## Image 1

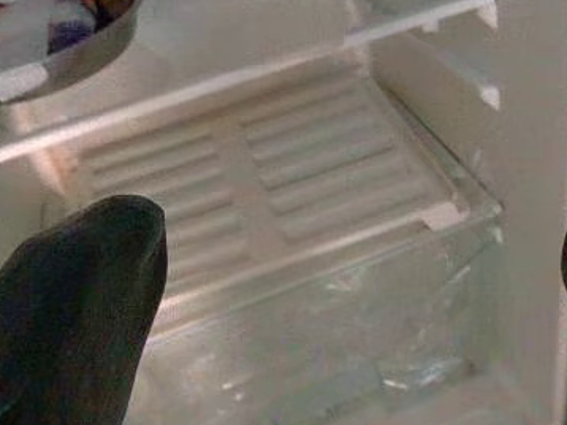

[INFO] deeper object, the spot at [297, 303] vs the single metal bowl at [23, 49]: spot at [297, 303]
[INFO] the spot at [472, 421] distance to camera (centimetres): 62.2
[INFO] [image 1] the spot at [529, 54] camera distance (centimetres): 38.4
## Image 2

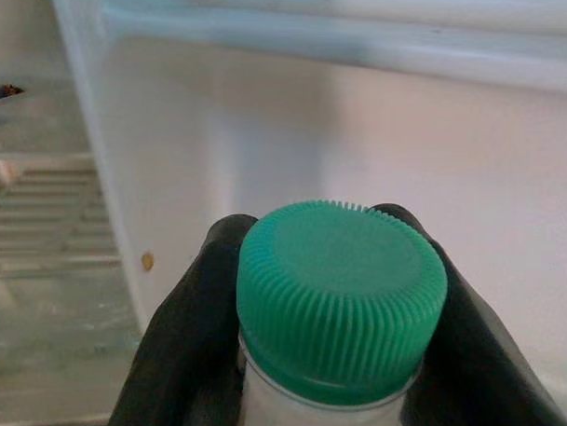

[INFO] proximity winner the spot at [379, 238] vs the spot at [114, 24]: spot at [379, 238]
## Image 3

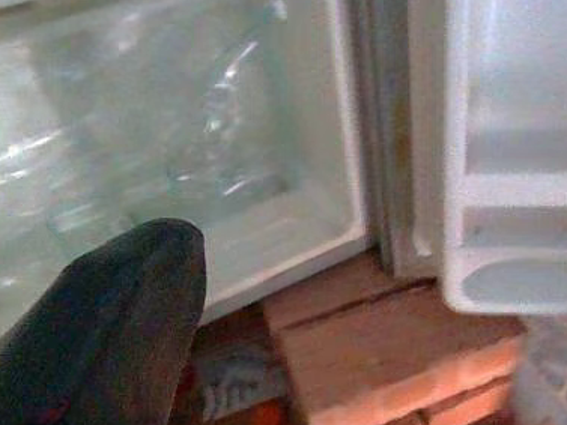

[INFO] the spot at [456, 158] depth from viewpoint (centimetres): 34.5
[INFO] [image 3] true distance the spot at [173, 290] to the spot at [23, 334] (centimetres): 2.4
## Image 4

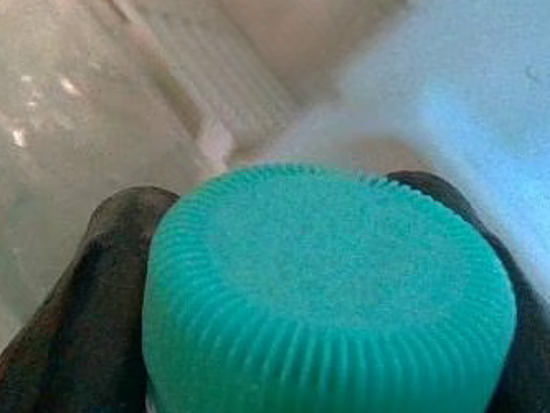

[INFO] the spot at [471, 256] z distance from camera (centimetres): 6.6
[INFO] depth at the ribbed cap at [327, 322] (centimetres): 5.7
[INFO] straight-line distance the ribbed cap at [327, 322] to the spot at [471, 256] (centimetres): 1.8
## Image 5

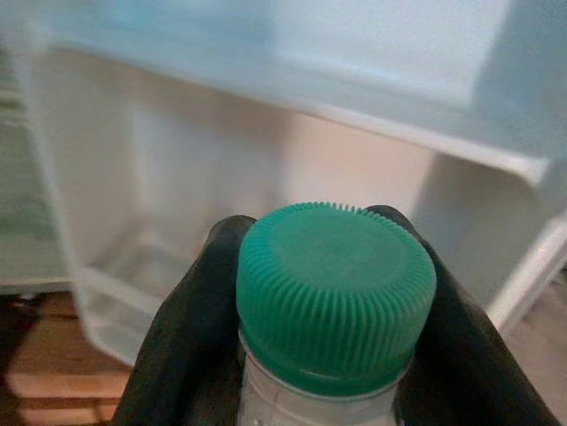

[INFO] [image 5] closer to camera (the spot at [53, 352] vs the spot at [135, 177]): spot at [135, 177]
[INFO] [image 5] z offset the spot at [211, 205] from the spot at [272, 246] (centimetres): 28.2
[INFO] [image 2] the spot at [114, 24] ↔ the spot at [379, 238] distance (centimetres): 16.3
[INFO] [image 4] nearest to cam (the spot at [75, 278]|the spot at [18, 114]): spot at [75, 278]
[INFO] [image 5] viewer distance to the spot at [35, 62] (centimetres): 24.3
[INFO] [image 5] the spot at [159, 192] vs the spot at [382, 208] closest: spot at [382, 208]
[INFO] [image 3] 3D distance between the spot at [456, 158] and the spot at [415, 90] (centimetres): 6.4
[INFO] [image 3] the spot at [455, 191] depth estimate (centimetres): 36.1
